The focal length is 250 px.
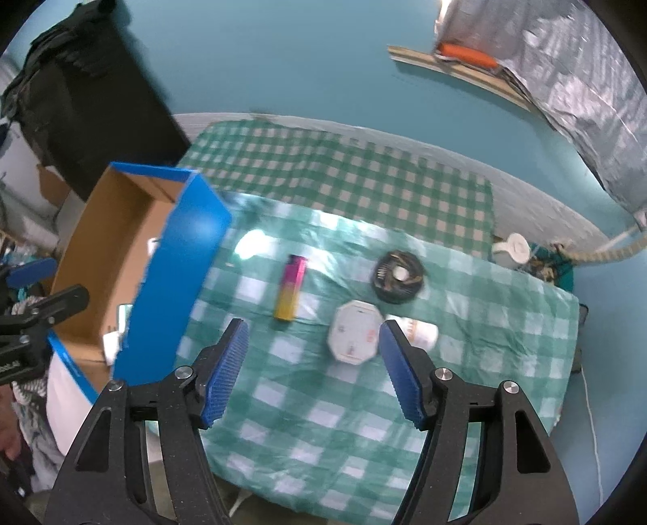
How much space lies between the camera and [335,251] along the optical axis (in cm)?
30.4

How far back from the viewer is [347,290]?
0.941 ft

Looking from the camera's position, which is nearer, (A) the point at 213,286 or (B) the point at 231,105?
(A) the point at 213,286

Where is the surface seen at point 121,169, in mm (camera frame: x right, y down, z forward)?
(-304, -146, 290)

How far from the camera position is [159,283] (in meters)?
0.225

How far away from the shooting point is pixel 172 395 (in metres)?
0.061

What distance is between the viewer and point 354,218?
0.690 meters

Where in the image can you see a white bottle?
(421, 329)

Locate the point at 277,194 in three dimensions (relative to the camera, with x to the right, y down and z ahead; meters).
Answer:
(-0.110, -0.207, 0.743)

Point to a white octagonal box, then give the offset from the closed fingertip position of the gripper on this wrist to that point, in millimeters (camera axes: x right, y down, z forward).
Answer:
[355,337], offset (43, 43, 120)

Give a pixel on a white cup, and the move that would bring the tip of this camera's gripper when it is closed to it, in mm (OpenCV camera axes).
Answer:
(512,250), offset (716, -74, 560)

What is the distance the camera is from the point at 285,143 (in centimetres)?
80.5

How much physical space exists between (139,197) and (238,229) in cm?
23.2

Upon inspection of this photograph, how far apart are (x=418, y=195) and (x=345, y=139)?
0.301m

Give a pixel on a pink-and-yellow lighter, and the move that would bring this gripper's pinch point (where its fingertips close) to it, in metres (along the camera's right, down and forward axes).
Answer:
[290,293], offset (-0.027, 0.000, 0.155)

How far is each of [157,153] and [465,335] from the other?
1.334 meters

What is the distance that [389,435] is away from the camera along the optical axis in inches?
8.79

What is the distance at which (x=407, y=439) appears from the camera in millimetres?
218

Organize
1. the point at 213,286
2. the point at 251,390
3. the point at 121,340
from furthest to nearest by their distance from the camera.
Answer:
1. the point at 213,286
2. the point at 251,390
3. the point at 121,340

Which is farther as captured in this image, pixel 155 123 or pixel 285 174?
pixel 155 123

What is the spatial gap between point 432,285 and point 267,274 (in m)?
0.201
